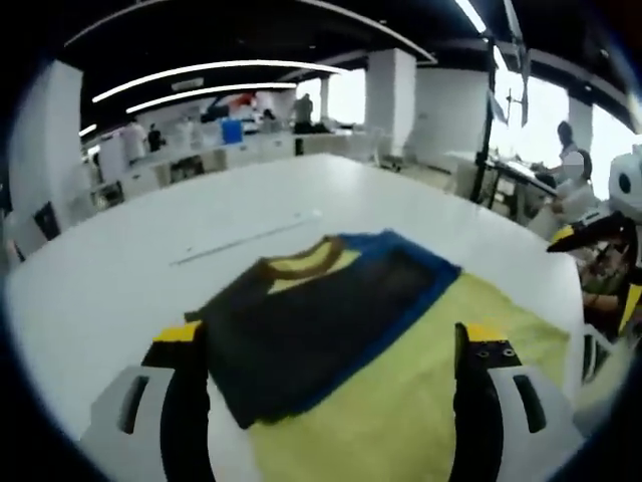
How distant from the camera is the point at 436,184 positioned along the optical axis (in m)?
3.137

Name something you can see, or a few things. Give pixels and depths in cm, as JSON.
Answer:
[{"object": "shirt", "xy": [431, 402], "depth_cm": 12.7}, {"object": "thin pale strip", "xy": [246, 239], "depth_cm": 35.4}, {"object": "garment", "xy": [311, 321], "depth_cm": 21.0}]

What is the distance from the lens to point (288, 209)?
0.462 metres

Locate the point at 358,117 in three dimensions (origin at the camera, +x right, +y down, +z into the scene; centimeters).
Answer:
(72.5, -284.6, 461.1)

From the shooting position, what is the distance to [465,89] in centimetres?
289.8

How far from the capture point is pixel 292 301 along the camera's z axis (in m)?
0.234

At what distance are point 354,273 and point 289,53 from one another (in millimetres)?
5651

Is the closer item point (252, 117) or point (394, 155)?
point (394, 155)

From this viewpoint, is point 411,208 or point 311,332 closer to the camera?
point 311,332

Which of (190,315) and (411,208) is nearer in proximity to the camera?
(190,315)

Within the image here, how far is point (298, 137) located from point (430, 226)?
2.288 meters

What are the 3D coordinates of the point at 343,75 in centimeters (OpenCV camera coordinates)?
(38.8, -420.3, 448.5)

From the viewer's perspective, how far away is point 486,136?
0.592 meters

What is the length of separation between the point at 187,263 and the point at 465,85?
5.030 meters

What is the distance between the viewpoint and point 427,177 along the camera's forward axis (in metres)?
3.488

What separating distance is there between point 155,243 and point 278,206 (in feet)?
0.965

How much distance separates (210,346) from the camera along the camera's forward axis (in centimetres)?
17.0

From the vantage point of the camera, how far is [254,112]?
5.157 meters
